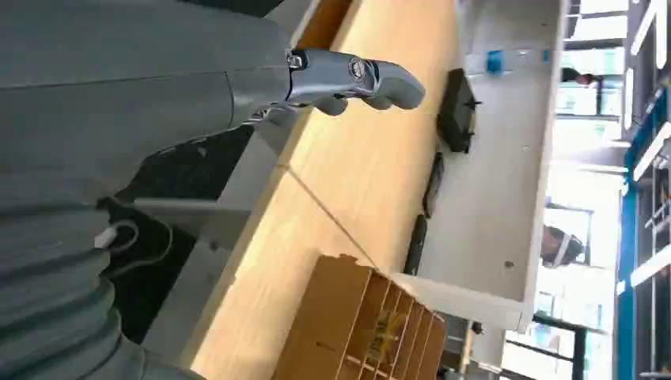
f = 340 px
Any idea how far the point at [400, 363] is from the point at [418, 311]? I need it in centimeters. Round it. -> about 7 cm
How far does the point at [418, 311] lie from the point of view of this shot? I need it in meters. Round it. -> about 0.48 m
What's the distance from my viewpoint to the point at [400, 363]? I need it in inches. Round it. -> about 18 in
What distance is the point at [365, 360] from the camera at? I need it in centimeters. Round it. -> about 39 cm
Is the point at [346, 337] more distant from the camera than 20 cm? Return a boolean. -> true
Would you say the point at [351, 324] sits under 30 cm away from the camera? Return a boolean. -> false
